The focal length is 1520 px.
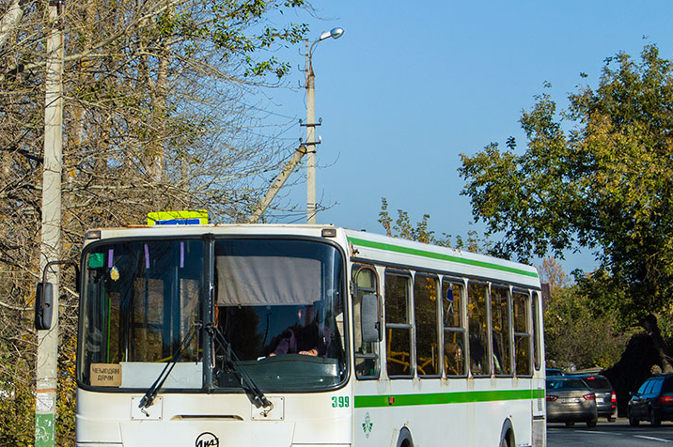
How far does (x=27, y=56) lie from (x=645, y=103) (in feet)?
146

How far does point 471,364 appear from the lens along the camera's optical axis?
679 inches

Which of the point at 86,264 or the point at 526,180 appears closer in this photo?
the point at 86,264

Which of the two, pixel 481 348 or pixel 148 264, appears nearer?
pixel 148 264

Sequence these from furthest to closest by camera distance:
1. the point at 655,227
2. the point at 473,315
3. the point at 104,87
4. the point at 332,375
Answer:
1. the point at 655,227
2. the point at 104,87
3. the point at 473,315
4. the point at 332,375

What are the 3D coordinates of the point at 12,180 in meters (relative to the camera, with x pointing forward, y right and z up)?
(22.34, -4.81, 0.64)

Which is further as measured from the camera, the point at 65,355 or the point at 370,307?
the point at 65,355

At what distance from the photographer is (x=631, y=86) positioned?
61.8m

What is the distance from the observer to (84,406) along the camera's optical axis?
13.7 metres

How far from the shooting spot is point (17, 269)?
21981 millimetres

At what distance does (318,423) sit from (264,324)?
1.01 m

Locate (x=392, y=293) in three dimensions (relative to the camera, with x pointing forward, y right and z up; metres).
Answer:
(14.71, 0.54, -0.68)

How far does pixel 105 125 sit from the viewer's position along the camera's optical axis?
22.8m

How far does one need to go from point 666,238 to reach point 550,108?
993 cm

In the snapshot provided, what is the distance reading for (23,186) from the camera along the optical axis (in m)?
22.2

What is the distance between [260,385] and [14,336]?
9042 mm

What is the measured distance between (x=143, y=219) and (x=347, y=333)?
10285 millimetres

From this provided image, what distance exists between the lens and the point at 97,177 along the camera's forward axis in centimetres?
2310

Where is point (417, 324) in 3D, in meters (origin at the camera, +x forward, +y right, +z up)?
(15.44, 0.82, -1.02)

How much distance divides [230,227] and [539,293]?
8198 mm

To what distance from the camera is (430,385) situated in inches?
617

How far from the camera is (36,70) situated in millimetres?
20139

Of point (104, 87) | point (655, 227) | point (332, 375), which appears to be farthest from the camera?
point (655, 227)
